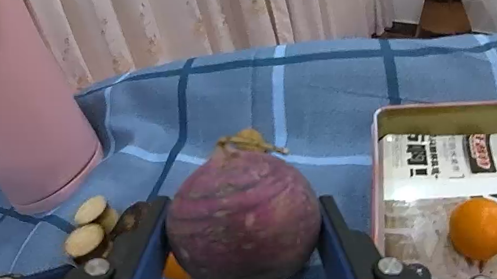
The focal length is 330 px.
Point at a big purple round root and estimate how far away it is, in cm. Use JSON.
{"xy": [243, 226], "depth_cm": 8.6}
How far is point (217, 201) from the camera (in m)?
0.089
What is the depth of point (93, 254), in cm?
19.9
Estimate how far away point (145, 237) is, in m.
0.091
